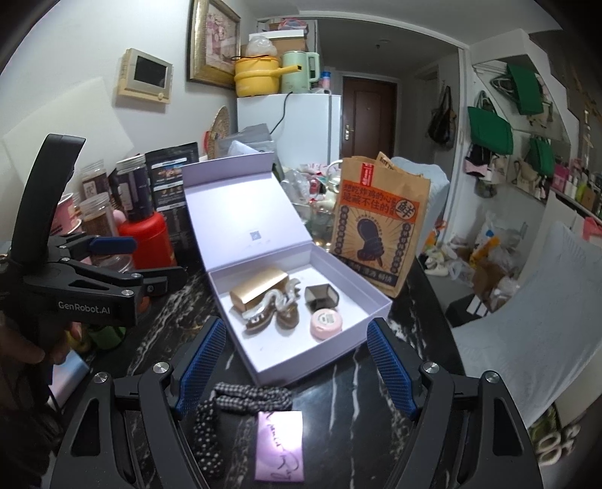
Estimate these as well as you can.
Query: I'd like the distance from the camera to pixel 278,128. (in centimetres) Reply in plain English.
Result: Measured from the camera, pixel 278,128 is 97.5 centimetres away.
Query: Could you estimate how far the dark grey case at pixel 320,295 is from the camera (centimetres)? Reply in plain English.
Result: The dark grey case at pixel 320,295 appears at a camera distance of 36.4 centimetres.
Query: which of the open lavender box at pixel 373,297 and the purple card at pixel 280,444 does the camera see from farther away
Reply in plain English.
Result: Between the purple card at pixel 280,444 and the open lavender box at pixel 373,297, the one that lies farther from the camera is the open lavender box.
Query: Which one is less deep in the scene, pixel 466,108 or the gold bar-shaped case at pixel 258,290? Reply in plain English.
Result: Pixel 466,108 and the gold bar-shaped case at pixel 258,290 differ in depth, and the closer of them is the gold bar-shaped case at pixel 258,290.
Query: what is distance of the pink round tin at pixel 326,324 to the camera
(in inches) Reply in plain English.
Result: The pink round tin at pixel 326,324 is at a depth of 12.9 inches.
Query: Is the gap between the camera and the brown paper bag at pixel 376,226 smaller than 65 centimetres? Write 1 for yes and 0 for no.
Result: 1
